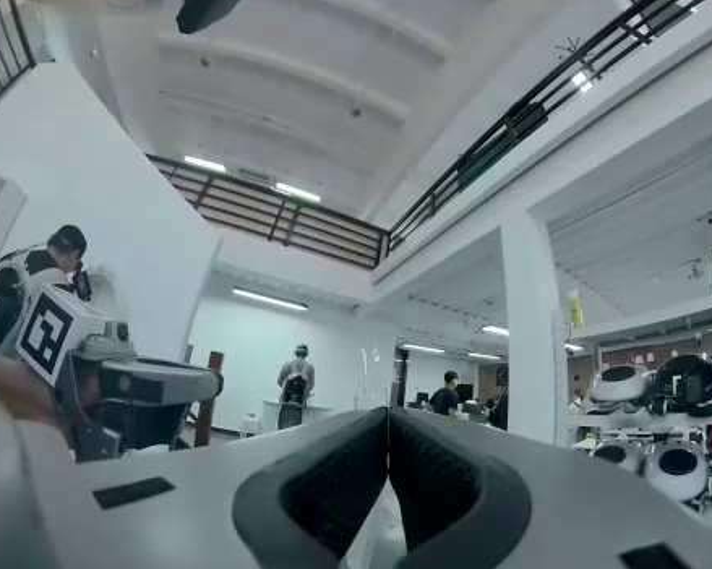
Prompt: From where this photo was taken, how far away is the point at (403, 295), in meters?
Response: 3.45

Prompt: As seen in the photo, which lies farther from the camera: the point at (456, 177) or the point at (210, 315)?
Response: point at (210, 315)

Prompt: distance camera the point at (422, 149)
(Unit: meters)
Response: 4.16

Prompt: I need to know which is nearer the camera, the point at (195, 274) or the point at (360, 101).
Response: point at (195, 274)

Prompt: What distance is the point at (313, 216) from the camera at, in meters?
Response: 4.17

